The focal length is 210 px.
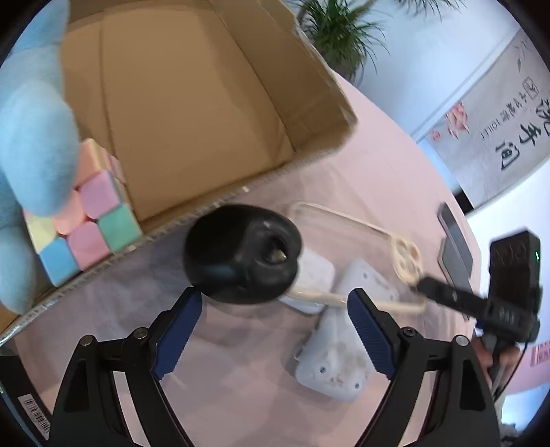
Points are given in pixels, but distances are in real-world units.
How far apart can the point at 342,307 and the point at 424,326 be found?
0.146 metres

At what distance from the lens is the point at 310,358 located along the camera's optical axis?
114 mm

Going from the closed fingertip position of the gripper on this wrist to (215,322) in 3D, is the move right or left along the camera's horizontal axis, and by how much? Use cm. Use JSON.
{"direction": "left", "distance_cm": 3.6}

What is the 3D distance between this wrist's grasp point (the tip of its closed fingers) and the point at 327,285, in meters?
0.038

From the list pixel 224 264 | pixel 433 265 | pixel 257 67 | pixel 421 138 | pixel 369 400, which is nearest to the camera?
pixel 224 264

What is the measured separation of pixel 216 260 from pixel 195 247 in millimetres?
16

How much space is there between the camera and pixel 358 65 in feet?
3.302

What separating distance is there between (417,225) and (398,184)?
67mm

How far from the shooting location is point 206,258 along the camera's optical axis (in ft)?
0.322

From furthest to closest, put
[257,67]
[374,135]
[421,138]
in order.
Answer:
1. [421,138]
2. [374,135]
3. [257,67]

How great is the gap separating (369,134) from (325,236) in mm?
236

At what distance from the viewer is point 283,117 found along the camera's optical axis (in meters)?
0.197

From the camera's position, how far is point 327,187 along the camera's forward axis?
0.670 feet

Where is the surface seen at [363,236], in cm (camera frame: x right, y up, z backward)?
(8.8, -0.7, -19.5)

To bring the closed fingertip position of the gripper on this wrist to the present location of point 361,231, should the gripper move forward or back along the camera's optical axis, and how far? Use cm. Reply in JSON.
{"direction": "forward", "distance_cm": 6.5}

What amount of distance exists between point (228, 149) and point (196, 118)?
38 millimetres

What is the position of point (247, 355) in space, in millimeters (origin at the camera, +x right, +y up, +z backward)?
(-16, -80, -117)

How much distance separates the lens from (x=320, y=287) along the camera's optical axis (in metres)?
0.136

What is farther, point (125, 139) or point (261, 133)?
point (261, 133)

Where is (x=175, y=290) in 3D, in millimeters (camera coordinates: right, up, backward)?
(-61, -39, -119)

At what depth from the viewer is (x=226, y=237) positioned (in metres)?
0.100

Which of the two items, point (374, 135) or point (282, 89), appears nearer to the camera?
point (282, 89)

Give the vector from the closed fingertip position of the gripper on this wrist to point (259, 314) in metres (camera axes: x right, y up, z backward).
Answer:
(-0.009, -0.021, -0.001)

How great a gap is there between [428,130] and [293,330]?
164.1cm

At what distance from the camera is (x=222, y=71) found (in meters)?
0.164

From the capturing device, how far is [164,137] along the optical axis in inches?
5.16

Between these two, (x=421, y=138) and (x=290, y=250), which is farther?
(x=421, y=138)
